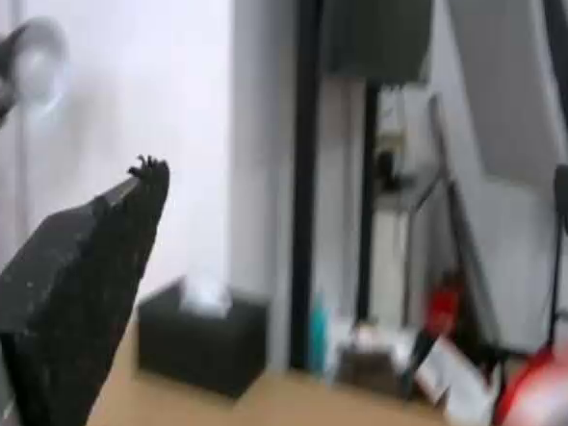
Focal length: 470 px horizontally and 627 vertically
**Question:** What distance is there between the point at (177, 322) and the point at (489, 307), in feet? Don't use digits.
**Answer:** eight feet

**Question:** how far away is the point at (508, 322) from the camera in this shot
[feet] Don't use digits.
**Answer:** nine feet

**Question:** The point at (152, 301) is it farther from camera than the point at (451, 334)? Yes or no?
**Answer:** no

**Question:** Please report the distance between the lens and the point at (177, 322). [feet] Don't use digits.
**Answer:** three feet

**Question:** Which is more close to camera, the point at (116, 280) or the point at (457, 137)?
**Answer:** the point at (116, 280)

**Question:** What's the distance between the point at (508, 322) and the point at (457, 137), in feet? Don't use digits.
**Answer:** three feet

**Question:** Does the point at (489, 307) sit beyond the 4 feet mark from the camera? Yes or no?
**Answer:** yes

